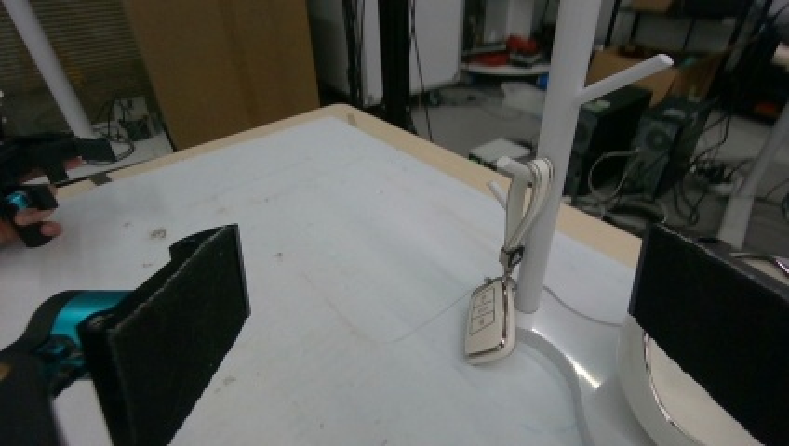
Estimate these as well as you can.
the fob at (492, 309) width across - 1.5 inches
